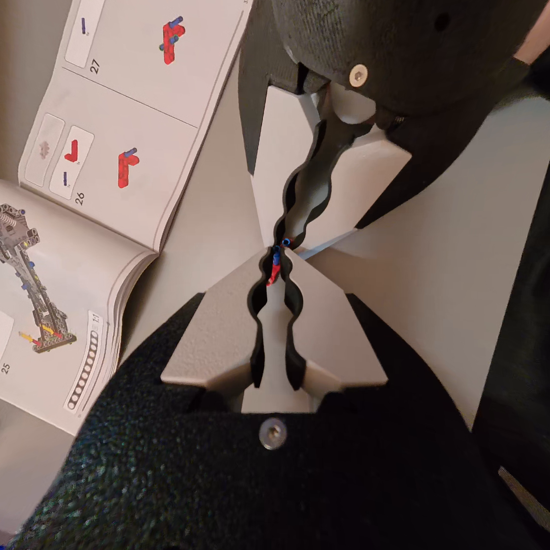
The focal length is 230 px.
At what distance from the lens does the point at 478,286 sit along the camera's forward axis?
0.541 ft

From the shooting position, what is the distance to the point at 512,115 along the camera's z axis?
0.498 ft

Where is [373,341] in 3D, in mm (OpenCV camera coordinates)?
(32, 22, 76)

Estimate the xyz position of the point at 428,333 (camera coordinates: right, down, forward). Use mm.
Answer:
(115, 43, 172)

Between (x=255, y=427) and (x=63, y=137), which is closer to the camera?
(x=255, y=427)

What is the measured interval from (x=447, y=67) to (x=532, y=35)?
0.143 feet

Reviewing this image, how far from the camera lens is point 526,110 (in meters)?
0.151

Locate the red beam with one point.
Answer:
[273, 275]

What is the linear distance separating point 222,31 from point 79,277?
0.200 metres

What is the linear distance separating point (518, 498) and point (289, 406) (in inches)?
7.77

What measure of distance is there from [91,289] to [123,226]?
5.3cm

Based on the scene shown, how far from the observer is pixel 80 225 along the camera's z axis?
0.559 feet

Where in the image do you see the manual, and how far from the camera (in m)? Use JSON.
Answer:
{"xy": [119, 119], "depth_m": 0.174}

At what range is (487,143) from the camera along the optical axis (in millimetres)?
155

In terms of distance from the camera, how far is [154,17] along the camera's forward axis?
0.165 metres

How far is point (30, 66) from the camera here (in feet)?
0.582

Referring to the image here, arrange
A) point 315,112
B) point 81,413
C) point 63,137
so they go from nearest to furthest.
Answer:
1. point 315,112
2. point 63,137
3. point 81,413

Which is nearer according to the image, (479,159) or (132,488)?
(132,488)

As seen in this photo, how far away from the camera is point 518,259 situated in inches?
6.32
